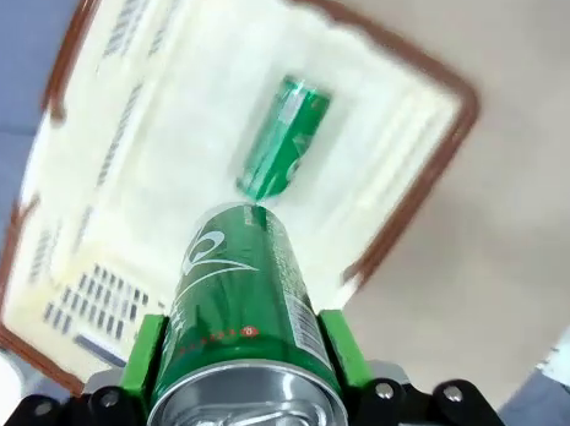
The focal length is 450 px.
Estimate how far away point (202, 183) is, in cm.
49.3
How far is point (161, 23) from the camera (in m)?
0.38
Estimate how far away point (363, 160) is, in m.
0.45
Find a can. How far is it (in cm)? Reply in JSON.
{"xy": [299, 105], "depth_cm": 39.2}
